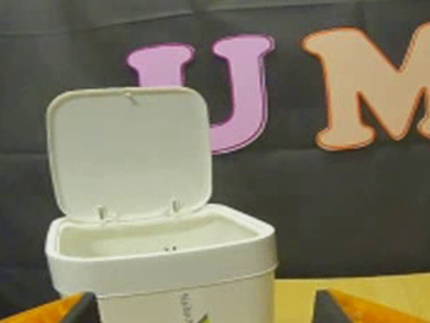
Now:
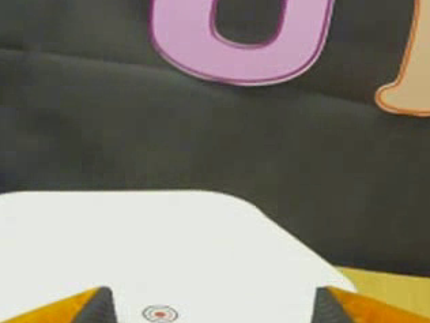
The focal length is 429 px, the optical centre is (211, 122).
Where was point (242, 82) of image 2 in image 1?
[218, 151]
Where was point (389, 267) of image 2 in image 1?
[381, 271]
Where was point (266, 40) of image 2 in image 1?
[225, 117]
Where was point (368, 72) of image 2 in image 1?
[306, 125]
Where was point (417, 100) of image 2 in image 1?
[348, 137]
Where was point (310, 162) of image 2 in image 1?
[283, 202]
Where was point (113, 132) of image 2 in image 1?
hidden
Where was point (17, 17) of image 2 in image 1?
[38, 129]
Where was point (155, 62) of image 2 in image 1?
hidden
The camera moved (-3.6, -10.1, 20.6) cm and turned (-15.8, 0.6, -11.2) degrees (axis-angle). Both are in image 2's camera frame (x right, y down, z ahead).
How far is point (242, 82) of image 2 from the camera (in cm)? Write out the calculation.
In image 1: (218, 151)
Lens distortion: too large to triangulate
Depth by eye ≈ 65.7 cm
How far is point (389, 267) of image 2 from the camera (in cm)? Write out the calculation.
In image 1: (381, 271)
Lens distortion: too large to triangulate
Depth by eye ≈ 68.0 cm
